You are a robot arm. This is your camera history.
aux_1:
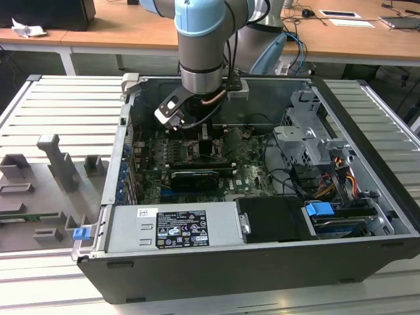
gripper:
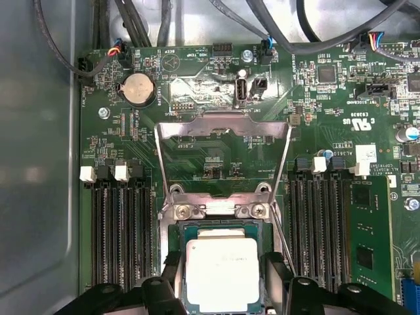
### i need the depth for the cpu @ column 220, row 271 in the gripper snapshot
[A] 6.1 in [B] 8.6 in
[A]

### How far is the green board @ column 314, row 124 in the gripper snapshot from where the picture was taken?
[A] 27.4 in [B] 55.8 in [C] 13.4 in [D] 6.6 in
[D]

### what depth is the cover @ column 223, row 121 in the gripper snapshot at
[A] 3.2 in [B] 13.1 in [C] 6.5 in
[C]

